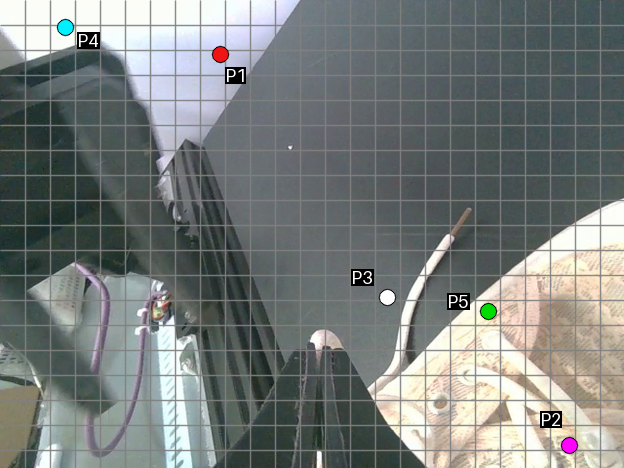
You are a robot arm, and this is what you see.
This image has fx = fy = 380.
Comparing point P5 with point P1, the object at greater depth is point P1.
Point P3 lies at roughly 24.7 cm from the camera.
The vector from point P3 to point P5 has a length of 10.1 cm.
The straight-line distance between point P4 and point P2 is 71.2 cm.
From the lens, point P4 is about 54.8 cm away.
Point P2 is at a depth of 11.6 cm.
